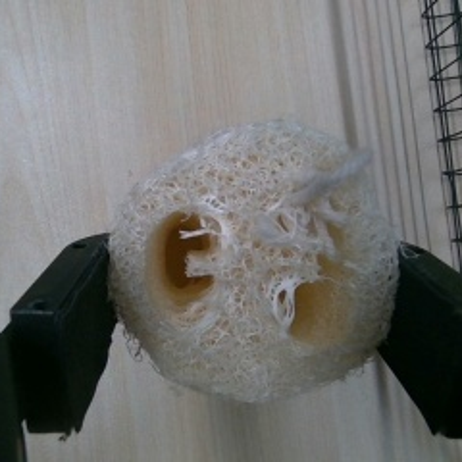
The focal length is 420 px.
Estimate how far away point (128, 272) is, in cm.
8.1
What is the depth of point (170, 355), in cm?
7.9
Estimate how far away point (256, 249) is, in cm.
7.4
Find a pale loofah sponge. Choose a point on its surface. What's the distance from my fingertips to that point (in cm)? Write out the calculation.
Where the fingertips would meet: pixel (232, 255), depth ≈ 11.2 cm
Pale loofah sponge: pixel (255, 243), depth ≈ 7.4 cm
Forward = object depth − fingertip depth = 7.4 − 11.2 = -3.8 cm
Right of the fingertips ≈ 0.1 cm
Down from the fingertips ≈ -0.4 cm
Straight-line distance = √(forward² + right² + down²) = √((-3.8)² + 0.1² + (-0.4)²) = 3.8 cm
